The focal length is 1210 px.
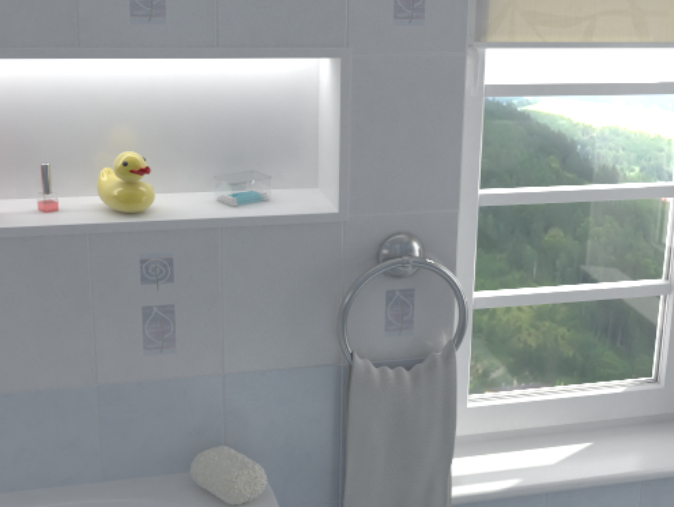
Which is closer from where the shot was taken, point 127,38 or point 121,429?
point 127,38

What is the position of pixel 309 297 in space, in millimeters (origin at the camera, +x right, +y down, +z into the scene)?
(-56, 93, 2549)

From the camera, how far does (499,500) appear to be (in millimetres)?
2813

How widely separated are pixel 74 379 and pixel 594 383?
1.29 m

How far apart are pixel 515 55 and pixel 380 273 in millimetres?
608

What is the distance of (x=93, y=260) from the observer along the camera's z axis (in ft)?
7.95

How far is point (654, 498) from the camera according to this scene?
292 cm

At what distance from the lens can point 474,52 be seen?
262 cm

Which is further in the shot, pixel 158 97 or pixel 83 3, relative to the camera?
pixel 158 97

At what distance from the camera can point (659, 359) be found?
3041mm

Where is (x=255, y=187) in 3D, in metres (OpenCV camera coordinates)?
(-0.17, -0.14, 2.54)

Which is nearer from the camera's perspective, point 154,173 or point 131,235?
point 131,235

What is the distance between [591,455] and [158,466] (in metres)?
1.05

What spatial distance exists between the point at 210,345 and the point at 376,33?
28.5 inches

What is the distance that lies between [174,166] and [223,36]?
0.36 meters

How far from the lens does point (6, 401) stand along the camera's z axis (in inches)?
97.2

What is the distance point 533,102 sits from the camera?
275cm

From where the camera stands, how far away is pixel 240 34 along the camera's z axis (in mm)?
2352

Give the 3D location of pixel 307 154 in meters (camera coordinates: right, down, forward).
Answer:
(-0.06, -0.21, 2.65)

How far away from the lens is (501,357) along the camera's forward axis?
9.63 feet

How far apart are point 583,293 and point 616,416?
0.36m

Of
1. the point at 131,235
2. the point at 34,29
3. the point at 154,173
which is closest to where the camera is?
the point at 34,29

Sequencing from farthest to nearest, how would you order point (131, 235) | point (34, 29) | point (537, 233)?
point (537, 233) → point (131, 235) → point (34, 29)
